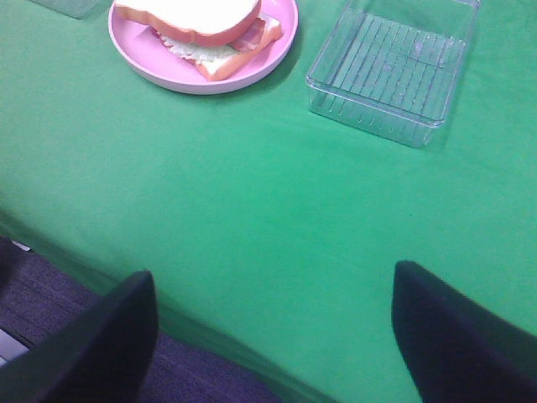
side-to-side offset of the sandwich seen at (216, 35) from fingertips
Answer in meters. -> Left 0.044 m.
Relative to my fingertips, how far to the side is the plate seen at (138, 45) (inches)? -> Left 5.3 in.
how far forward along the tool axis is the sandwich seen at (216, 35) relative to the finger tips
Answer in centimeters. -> 34.4 cm.
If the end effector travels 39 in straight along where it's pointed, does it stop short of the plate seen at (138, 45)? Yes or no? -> No.
